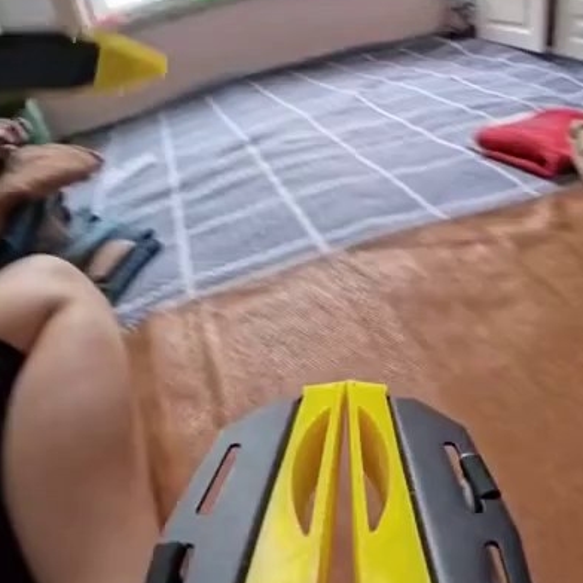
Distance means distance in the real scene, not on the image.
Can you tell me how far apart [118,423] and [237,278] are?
0.266m

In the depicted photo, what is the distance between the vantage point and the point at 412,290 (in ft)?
1.543

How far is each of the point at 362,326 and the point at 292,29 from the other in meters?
1.643

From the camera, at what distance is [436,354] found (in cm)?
38.7

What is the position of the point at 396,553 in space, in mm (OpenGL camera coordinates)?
(18, -46, -62)

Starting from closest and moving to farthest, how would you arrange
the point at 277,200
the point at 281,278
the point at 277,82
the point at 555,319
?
1. the point at 555,319
2. the point at 281,278
3. the point at 277,200
4. the point at 277,82

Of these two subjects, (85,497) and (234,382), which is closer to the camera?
(85,497)

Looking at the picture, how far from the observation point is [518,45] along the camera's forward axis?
1.355 meters

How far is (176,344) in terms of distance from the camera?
490mm

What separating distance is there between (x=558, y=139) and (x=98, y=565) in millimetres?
925

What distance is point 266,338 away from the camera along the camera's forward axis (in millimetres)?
459

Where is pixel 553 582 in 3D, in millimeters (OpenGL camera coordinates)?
(177, -191, -197)

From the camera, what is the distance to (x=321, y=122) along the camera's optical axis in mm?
1049

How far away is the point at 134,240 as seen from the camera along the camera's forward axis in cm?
67.6

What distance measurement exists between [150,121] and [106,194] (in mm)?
691

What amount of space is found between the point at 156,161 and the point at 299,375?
90.3cm

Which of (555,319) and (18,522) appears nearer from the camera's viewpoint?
(18,522)

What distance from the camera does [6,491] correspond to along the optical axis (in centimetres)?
27.2

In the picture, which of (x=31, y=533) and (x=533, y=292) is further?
(x=533, y=292)

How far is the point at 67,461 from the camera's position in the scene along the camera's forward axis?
294 mm

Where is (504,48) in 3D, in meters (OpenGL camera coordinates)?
(0.777, 1.014, -1.413)

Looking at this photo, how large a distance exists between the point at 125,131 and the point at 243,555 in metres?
1.764

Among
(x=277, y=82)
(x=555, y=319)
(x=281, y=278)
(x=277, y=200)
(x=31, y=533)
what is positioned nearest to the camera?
(x=31, y=533)
